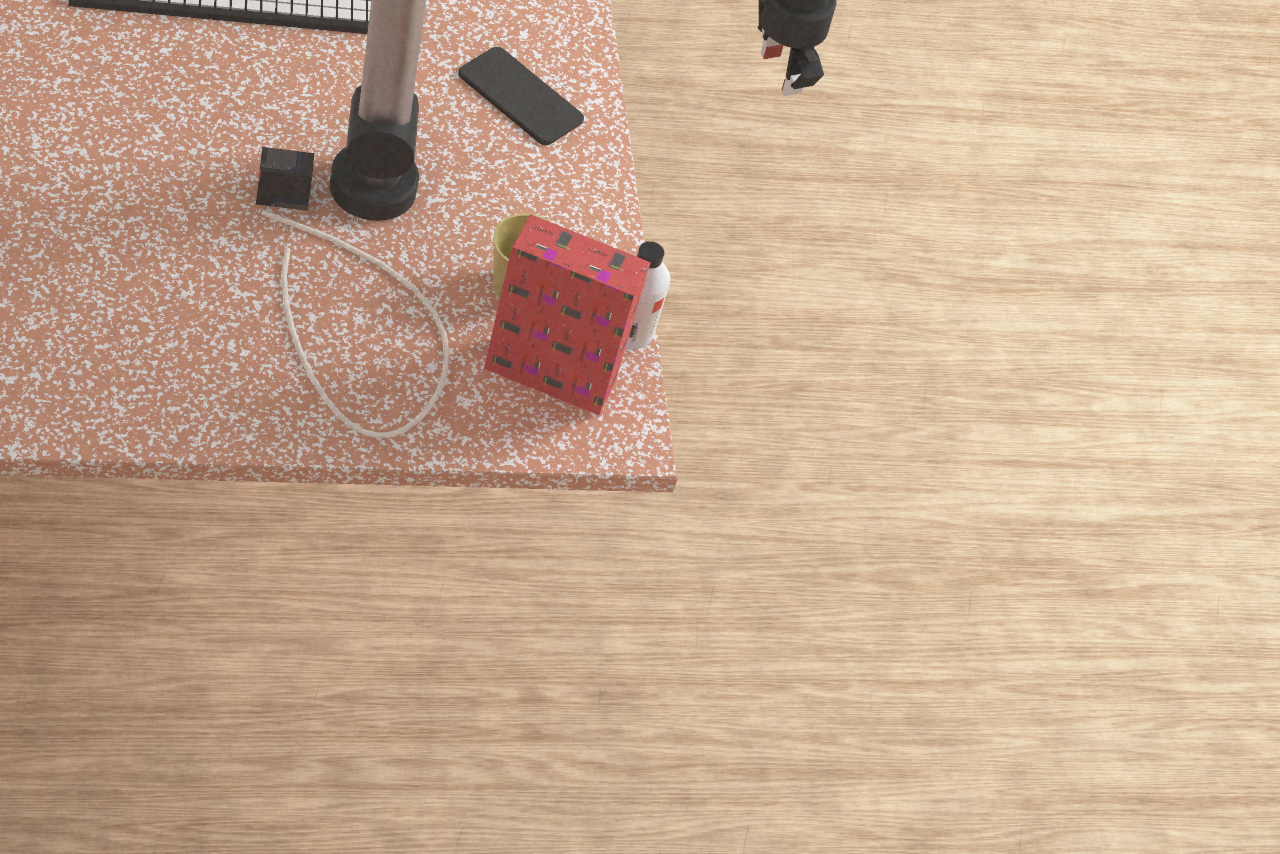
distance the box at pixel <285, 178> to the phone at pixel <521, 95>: 37 cm
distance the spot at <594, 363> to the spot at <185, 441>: 46 cm
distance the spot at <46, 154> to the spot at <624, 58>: 136 cm
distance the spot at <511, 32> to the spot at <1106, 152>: 134 cm
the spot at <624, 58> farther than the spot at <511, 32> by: 88 cm
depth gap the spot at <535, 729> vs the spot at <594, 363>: 50 cm
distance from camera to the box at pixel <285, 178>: 316 cm
